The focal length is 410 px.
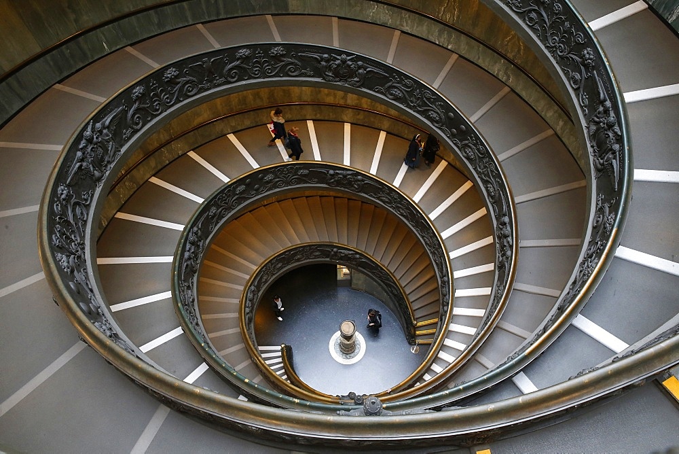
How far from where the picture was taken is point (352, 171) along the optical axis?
10.9 metres

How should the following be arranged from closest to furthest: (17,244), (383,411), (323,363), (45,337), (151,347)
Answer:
(383,411) < (45,337) < (17,244) < (151,347) < (323,363)

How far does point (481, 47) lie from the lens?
9281 mm

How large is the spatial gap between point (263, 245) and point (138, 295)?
4440 mm

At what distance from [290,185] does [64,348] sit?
7526 mm

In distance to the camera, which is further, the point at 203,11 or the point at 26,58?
the point at 203,11

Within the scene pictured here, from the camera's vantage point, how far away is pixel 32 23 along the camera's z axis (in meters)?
7.31

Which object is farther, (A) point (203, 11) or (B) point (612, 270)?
(A) point (203, 11)

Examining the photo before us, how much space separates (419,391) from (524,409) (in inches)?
174

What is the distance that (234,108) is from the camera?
35.8ft

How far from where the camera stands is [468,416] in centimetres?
310

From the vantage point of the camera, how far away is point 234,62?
8.72m

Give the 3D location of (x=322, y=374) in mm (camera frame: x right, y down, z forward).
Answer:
(-523, 4440, 12430)

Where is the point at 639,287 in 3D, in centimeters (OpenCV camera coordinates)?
(352, 71, 483)

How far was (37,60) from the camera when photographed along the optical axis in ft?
23.7

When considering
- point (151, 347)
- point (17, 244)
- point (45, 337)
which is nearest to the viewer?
point (45, 337)

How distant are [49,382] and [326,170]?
8091 mm

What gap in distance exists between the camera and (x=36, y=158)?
6.47 metres

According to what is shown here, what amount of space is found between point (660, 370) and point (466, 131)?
6217mm

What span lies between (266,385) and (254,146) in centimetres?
619

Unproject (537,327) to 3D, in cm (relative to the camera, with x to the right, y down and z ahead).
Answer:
(322, 163, 670)

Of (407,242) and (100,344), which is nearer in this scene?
(100,344)

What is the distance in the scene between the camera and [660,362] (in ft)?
9.96
